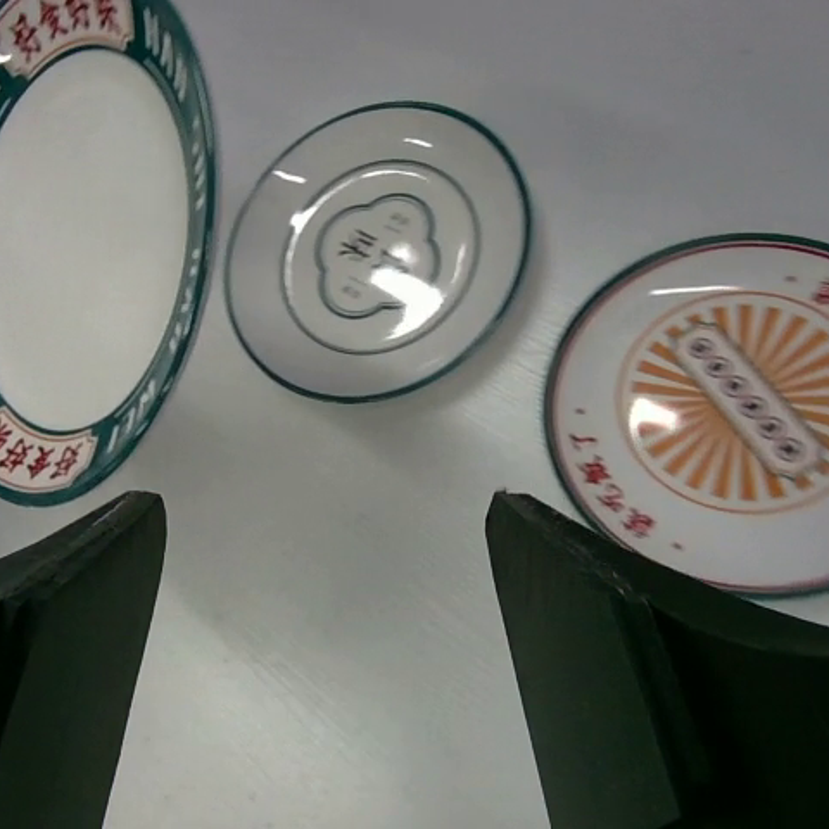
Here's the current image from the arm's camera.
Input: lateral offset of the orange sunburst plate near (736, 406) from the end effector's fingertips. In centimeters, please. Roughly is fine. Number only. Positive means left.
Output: -20
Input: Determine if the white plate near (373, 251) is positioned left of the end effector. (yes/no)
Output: No.
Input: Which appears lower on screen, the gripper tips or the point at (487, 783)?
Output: The point at (487, 783).
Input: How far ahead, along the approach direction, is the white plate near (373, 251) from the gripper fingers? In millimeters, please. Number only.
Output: 281
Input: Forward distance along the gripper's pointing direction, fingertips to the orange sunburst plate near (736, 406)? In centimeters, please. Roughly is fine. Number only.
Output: 14
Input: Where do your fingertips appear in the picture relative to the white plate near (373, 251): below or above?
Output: Below.
